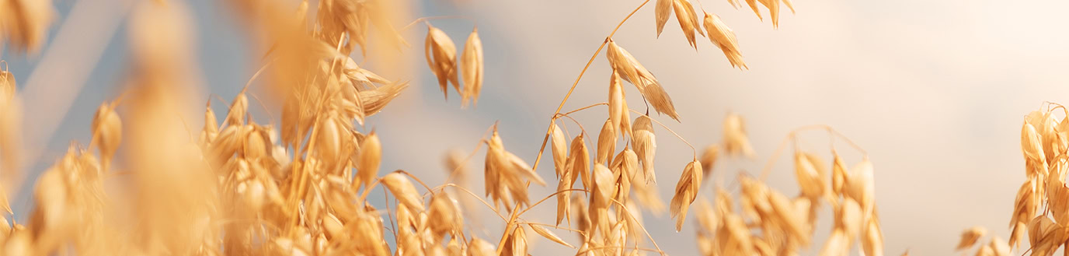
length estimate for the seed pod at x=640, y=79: 0.024 meters.
